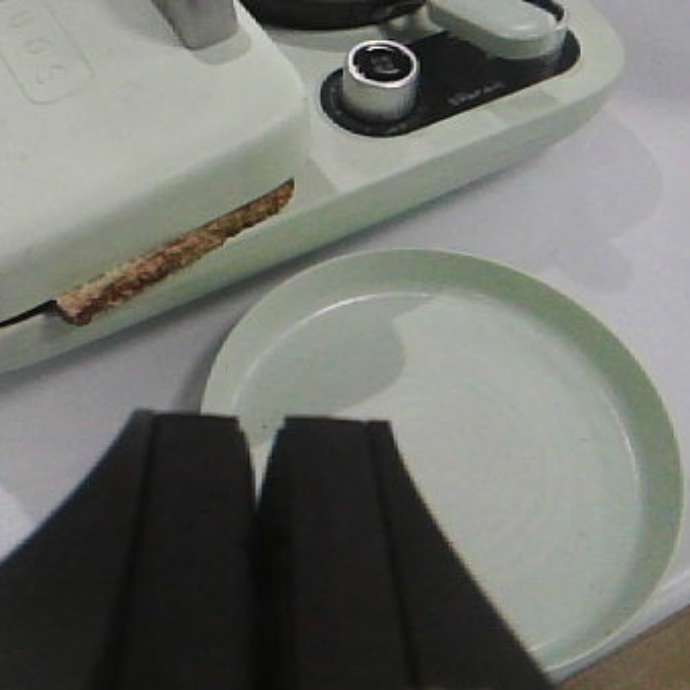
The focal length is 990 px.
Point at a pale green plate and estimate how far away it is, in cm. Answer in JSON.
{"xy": [530, 421], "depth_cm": 40.6}
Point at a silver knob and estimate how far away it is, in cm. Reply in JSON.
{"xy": [380, 70], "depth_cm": 42.8}
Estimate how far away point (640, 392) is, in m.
0.402
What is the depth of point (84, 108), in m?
0.368
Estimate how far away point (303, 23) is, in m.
0.470
